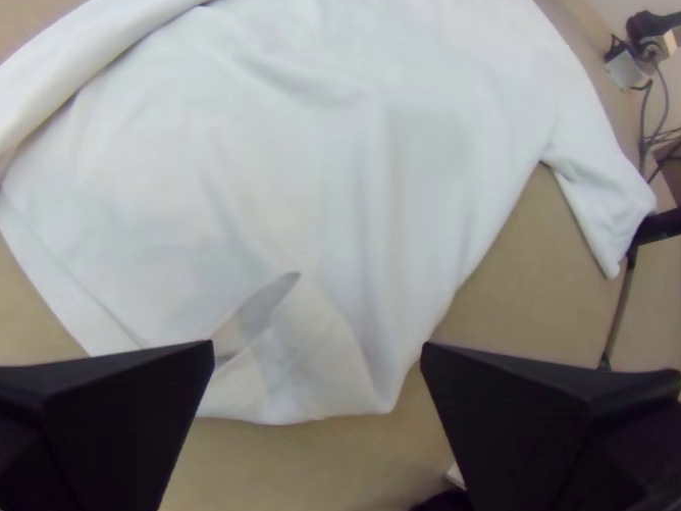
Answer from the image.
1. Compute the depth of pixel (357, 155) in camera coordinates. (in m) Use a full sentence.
In this image, the depth of pixel (357, 155) is roughly 0.214 metres.
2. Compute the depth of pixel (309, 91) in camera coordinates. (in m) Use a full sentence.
In this image, the depth of pixel (309, 91) is roughly 0.217 metres.
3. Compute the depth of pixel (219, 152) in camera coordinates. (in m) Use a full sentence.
In this image, the depth of pixel (219, 152) is roughly 0.195 metres.
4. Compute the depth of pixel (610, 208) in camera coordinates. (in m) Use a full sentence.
In this image, the depth of pixel (610, 208) is roughly 0.263 metres.
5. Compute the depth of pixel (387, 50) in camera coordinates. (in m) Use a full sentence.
In this image, the depth of pixel (387, 50) is roughly 0.246 metres.
